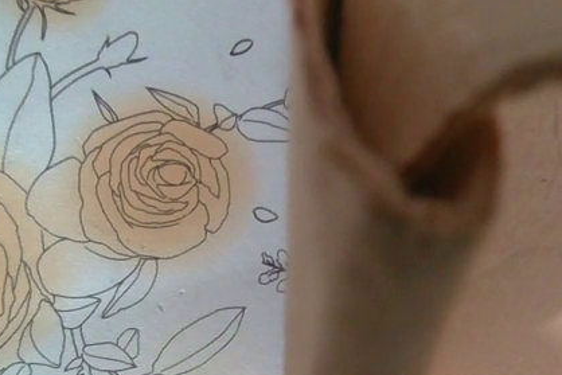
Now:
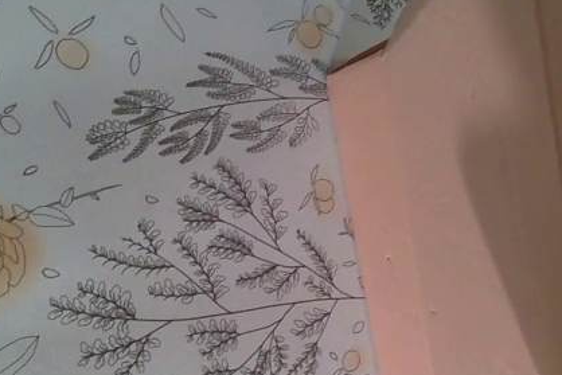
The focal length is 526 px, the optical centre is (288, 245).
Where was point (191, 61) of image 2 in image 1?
out of view
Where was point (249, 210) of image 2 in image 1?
out of view
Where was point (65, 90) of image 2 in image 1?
out of view
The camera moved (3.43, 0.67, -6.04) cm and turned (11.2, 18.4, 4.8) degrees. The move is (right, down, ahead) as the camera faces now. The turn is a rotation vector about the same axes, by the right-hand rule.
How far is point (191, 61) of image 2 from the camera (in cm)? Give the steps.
In image 1: out of view, so can't triangulate
Depth ≈ 17.6 cm
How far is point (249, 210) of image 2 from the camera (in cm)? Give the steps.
In image 1: out of view, so can't triangulate
Depth ≈ 18.8 cm
